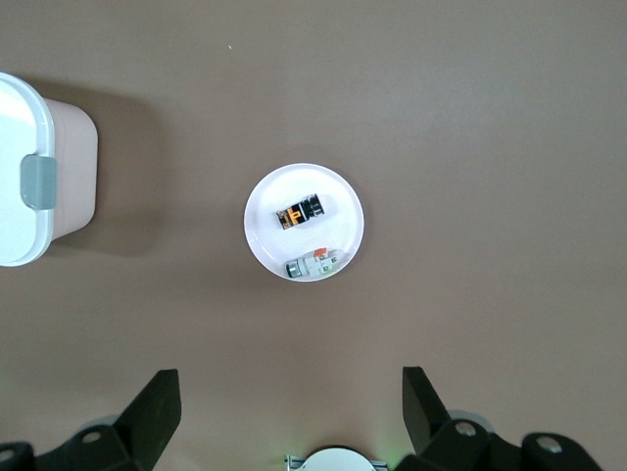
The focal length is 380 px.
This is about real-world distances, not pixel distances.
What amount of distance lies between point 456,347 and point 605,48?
0.485 metres

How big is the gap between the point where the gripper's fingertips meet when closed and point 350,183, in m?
0.446

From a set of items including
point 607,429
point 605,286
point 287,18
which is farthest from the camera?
point 607,429

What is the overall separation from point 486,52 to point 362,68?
17.4 centimetres

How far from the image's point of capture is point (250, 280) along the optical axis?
0.626 m

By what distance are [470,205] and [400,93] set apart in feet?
0.650

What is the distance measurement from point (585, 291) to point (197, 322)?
0.633m

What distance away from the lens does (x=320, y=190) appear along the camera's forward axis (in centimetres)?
57.8

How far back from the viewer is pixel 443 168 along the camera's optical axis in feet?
1.861

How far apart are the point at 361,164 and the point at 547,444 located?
507 mm

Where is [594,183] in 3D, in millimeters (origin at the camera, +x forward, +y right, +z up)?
(556, 412, 79)

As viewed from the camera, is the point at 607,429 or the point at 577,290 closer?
the point at 577,290

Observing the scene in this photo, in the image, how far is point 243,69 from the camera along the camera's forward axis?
1.827 feet

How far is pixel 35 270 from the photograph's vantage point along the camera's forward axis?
0.648 metres

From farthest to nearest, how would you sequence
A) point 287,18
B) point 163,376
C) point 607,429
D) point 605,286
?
point 607,429
point 605,286
point 287,18
point 163,376

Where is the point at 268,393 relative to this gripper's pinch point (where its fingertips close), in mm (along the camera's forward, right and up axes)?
(506, -73, -218)

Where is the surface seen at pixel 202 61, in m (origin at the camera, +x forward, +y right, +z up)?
(0.558, -0.168, 0.260)

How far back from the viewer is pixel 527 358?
24.47 inches

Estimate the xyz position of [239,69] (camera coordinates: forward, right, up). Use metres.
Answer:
(0.557, -0.113, 0.248)

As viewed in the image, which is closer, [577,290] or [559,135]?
[559,135]

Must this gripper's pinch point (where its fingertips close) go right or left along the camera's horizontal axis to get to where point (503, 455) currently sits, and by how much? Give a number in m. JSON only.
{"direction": "right", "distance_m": 0.061}

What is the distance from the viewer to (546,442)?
0.096 metres

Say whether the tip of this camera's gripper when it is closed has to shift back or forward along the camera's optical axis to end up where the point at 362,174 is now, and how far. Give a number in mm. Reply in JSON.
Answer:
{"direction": "forward", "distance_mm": 414}

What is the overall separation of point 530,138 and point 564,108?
60 millimetres

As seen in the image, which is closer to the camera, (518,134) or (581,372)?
(518,134)

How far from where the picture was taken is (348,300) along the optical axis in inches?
24.49

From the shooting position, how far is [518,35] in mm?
523
